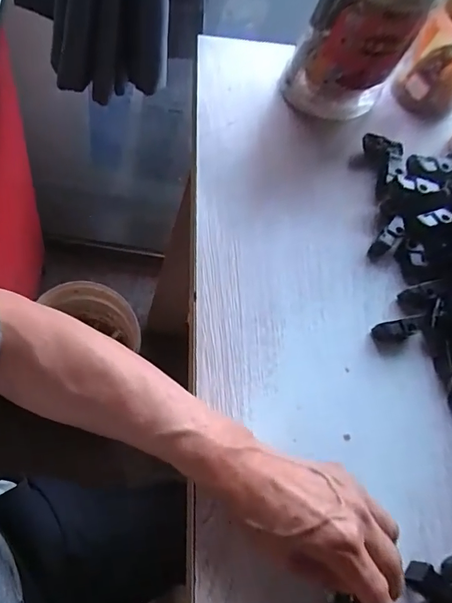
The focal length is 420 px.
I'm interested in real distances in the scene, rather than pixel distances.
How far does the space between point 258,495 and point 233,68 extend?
0.51 m

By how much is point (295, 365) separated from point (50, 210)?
931 mm

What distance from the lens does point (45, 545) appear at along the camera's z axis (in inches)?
16.67

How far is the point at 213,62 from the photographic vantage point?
0.59 meters

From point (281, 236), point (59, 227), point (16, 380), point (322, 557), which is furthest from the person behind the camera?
point (59, 227)

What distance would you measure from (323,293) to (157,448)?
0.831ft

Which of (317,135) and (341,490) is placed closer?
(341,490)

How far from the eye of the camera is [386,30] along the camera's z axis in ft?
1.69

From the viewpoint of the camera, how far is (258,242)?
0.49 meters

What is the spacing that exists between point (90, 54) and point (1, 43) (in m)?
0.16

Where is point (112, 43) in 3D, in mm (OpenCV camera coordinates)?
(-172, -343, 647)

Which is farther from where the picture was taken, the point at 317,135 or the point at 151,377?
the point at 317,135

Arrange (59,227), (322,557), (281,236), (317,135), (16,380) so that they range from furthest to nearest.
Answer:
(59,227), (317,135), (281,236), (16,380), (322,557)

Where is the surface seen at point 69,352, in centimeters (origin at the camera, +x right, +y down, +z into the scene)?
(-12.1, 4.1, 30.1)

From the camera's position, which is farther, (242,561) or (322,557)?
(242,561)

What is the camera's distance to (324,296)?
1.569 feet

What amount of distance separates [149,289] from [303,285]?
0.84m

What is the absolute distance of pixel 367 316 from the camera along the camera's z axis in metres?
0.47

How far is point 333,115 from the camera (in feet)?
1.93

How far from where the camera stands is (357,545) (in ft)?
0.90

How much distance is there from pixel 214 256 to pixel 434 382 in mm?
241

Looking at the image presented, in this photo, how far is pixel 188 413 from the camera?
0.32 metres

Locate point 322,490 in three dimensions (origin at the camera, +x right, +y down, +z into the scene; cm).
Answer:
(6.5, 13.8, 30.2)
